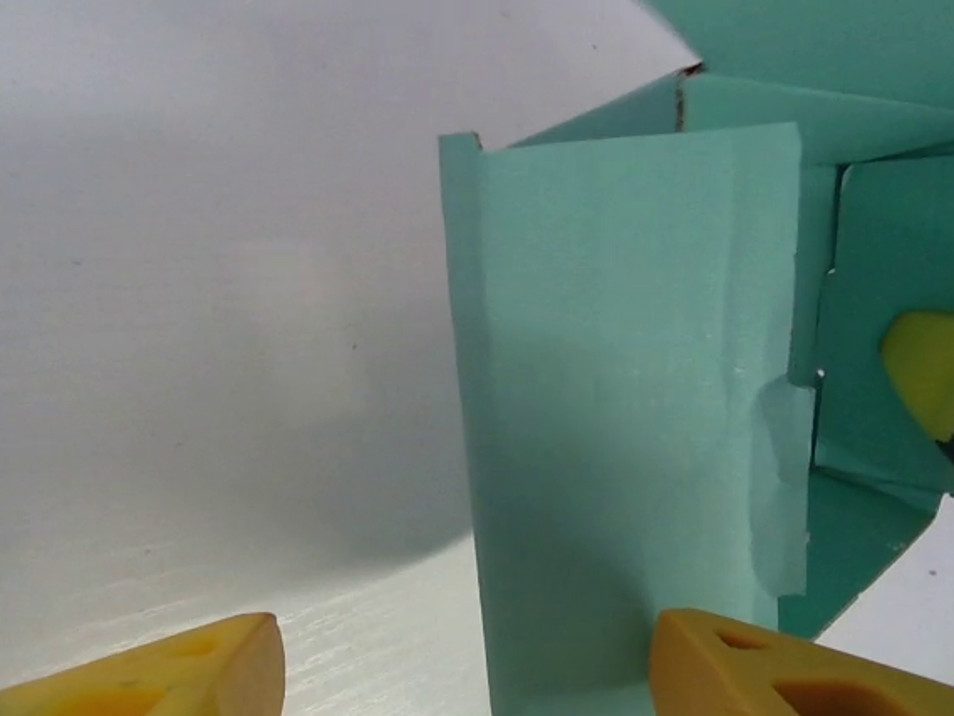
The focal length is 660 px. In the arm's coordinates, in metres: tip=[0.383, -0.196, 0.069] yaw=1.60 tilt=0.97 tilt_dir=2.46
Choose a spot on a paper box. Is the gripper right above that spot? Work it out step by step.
Paper box: at (684, 267)
Where the gripper would land: (467, 646)
Offset right in the image ~ 0.006 m
Offset up in the image ~ 0.048 m
Image right, in the arm's axes = (cos(yaw), sin(yaw)) = (cos(1.60), sin(1.60)) = (-0.029, 1.000)
Image up, in the arm's axes = (-sin(yaw), cos(yaw)) = (-1.000, -0.029)
Move = offset right * image right + offset up * image up = 0.006 * (-0.029, 1.000) + 0.048 * (-1.000, -0.029) = (-0.048, 0.005) m
New position = tip + move = (0.383, -0.196) + (-0.048, 0.005) = (0.335, -0.191) m
Length of the move = sqrt((-0.048)**2 + 0.005**2) = 0.048 m
Lined up (within 0.02 m)? 0.048 >= 0.02, so no
